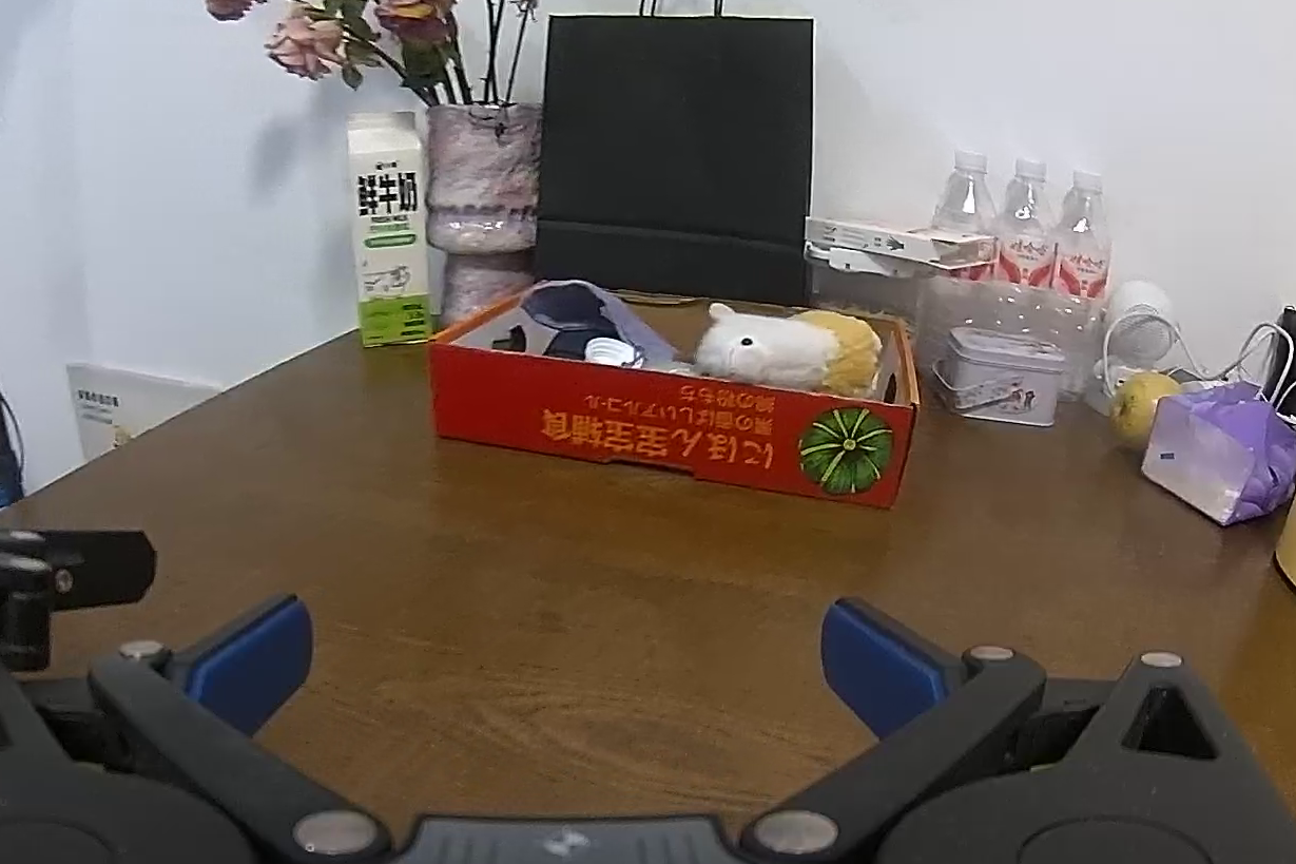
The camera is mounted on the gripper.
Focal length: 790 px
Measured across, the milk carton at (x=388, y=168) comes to 7.1 cm.
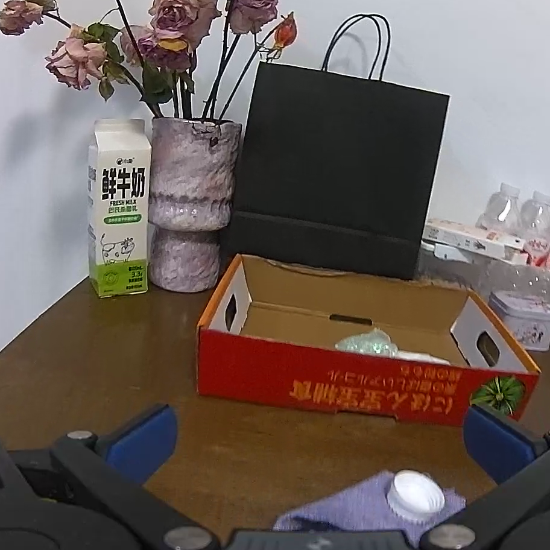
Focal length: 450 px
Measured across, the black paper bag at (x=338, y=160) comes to 25.1 cm.
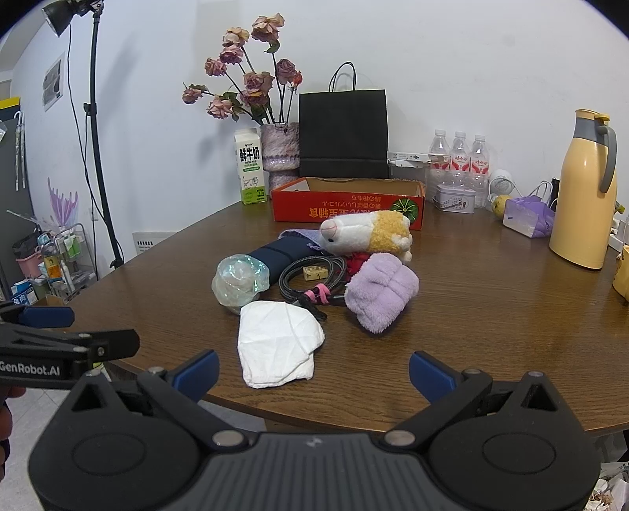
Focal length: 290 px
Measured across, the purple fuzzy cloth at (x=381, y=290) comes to 5.5 cm.
